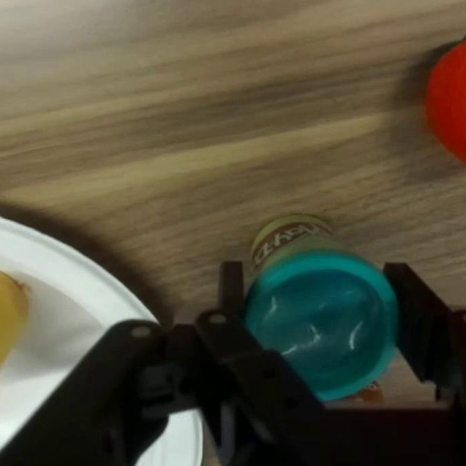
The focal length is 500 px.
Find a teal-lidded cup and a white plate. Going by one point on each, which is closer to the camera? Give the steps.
Teal-lidded cup: pixel (321, 320), depth ~ 15.9 cm
White plate: pixel (65, 282), depth ~ 19.3 cm
Depths: 15.9 < 19.3
Answer: teal-lidded cup
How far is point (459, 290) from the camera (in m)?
0.212
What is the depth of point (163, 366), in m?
0.112
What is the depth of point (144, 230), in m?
0.203
